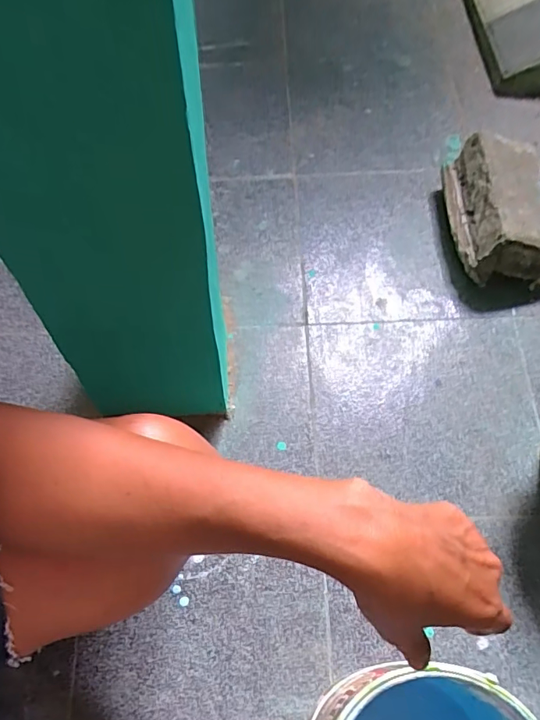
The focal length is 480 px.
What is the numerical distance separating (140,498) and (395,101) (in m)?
0.978

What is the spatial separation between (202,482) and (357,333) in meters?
0.556

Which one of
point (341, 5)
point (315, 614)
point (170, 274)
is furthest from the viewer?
point (341, 5)

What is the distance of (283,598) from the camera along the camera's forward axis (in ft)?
1.732

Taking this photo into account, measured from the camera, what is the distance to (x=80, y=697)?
450 mm

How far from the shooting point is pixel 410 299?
78.7 cm

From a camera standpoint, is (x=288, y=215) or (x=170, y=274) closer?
(x=170, y=274)

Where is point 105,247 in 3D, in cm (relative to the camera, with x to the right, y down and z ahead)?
(-14.4, -8.3, 43.9)

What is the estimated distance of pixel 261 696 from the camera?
461 millimetres

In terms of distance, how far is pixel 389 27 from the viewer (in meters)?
1.082

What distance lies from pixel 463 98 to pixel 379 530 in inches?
38.79

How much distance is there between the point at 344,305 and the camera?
78.3 cm

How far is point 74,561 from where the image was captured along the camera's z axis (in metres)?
0.254

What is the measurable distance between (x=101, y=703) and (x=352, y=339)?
0.586 m

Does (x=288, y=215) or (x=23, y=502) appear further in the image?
(x=288, y=215)

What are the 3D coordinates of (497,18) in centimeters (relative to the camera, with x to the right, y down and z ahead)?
(40.0, -57.2, 110.7)

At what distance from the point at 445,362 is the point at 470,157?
31.5 centimetres

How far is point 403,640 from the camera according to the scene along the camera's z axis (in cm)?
23.2

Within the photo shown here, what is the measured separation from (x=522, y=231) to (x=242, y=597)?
2.054 feet

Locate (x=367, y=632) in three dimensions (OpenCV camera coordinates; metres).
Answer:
(0.114, 0.326, 0.507)

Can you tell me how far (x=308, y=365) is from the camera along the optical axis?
71.9 centimetres

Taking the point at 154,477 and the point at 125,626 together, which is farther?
the point at 125,626

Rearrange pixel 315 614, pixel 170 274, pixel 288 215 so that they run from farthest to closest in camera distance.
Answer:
pixel 288 215
pixel 315 614
pixel 170 274
